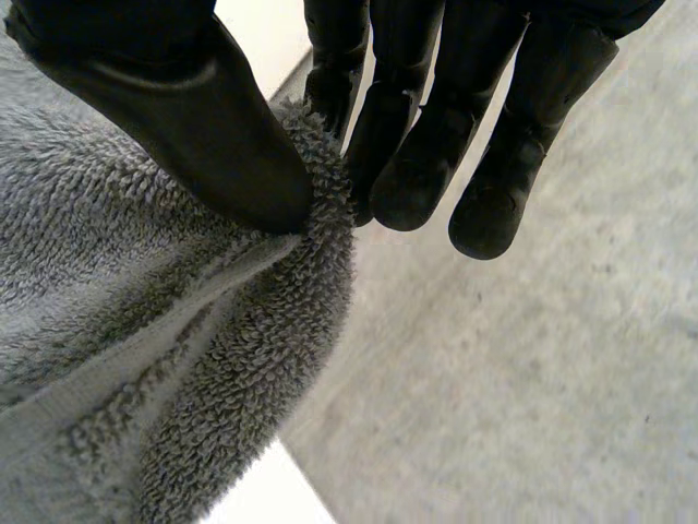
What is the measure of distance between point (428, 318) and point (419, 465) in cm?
22.6

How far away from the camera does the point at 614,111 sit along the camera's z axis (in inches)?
25.69

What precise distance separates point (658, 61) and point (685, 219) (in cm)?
25.3

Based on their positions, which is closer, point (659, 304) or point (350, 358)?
point (659, 304)

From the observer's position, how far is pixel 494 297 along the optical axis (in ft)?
2.188

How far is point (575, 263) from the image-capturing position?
0.626 meters

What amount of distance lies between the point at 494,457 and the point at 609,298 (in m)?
0.278

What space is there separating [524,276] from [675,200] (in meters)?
0.224

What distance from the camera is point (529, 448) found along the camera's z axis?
59.6 cm

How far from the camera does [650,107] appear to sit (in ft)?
2.071

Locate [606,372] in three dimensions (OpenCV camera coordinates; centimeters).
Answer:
(35.5, 15.5, 57.7)

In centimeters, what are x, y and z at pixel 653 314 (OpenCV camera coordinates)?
(41.3, 7.6, 56.9)

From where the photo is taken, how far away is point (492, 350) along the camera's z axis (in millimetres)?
649

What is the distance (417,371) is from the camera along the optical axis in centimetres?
69.3

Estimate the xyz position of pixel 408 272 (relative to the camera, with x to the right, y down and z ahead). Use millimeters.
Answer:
(109, 24, 741)

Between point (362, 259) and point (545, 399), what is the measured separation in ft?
1.211

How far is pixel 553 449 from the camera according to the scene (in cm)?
58.3

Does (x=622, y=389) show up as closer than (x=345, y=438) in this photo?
Yes

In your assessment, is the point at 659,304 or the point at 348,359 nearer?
the point at 659,304

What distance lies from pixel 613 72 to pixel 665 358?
1.432ft

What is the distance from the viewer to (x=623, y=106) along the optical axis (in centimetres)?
64.9
